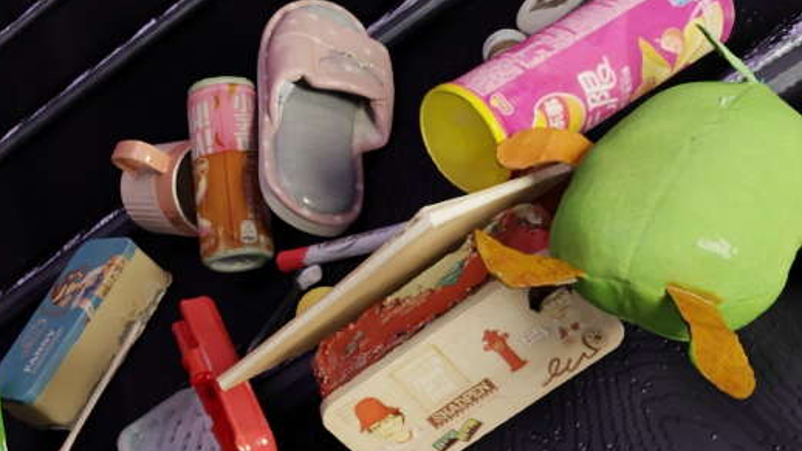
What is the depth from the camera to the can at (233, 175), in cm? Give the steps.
Edge pixels: (214, 78), (238, 273)
True size across the line of sight: about 15.6 cm
Apparent size = sqrt((238 - 214)^2 + (273 - 78)^2) = 196 px
Focal length: about 1420 px
Distance = focal length * true size / apparent size = 1420 * 15.6 / 196 = 113.0 cm
